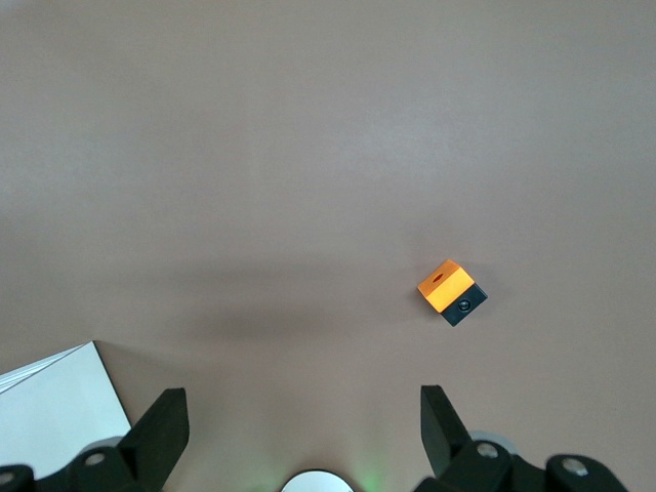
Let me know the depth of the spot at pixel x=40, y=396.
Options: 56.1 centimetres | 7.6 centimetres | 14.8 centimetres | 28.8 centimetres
56.1 centimetres
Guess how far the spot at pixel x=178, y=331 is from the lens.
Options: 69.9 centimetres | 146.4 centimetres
69.9 centimetres
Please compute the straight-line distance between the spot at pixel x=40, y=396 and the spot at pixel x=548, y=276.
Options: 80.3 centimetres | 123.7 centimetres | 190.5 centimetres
80.3 centimetres
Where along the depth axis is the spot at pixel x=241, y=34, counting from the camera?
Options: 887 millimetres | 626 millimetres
626 millimetres
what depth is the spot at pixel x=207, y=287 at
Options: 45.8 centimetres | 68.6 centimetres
68.6 centimetres
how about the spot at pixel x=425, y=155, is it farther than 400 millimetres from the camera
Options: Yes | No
Yes
